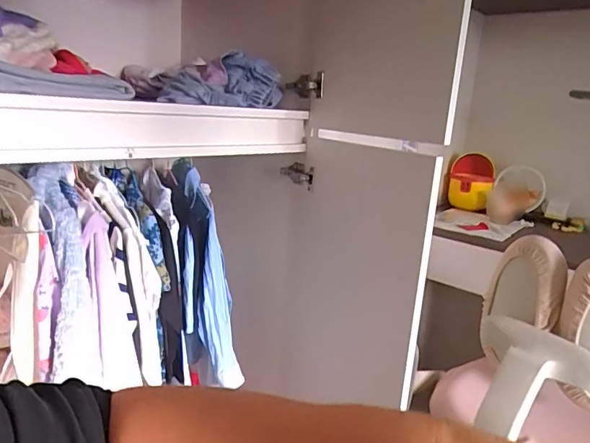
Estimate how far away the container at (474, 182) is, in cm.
183.9
